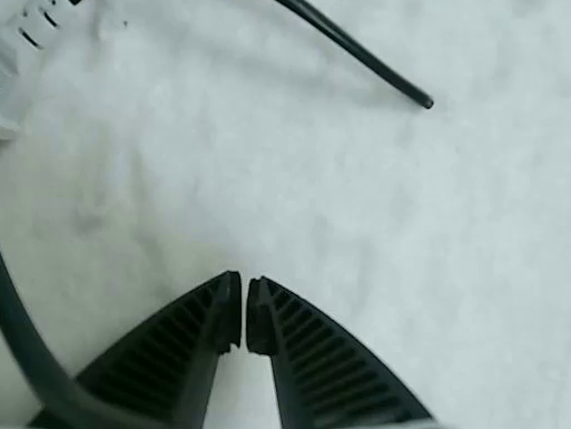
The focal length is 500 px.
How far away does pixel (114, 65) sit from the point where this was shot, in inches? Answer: I'd say 5.4 inches.
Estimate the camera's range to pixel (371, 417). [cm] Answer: 8.5 centimeters from the camera.
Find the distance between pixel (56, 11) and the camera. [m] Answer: It's roughly 0.126 meters from the lens.
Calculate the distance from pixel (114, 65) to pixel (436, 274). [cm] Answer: 10.6 centimeters or so.
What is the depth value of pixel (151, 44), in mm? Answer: The camera is 138 millimeters from pixel (151, 44).
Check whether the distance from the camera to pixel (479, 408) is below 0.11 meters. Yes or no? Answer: No
